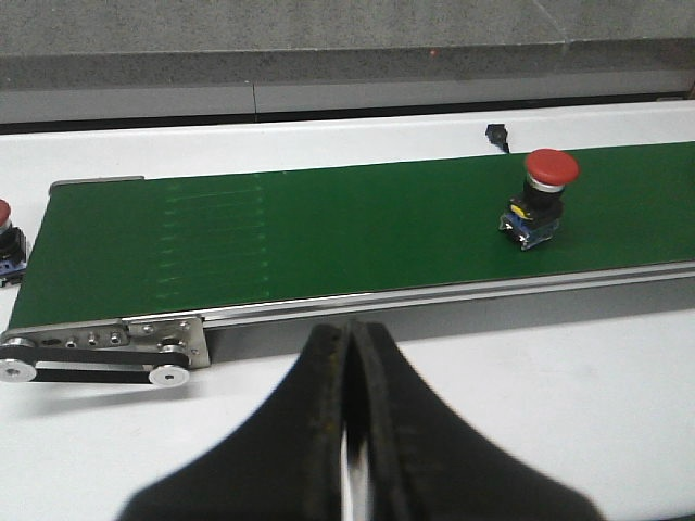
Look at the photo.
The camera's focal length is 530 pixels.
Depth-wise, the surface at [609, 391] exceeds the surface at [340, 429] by 34cm.
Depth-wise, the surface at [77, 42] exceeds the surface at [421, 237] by 14cm.
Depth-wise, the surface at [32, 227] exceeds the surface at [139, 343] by 14cm.
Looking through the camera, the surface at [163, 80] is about 60cm away.
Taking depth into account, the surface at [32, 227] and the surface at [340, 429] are 54cm apart.
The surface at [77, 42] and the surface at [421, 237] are 43cm apart.
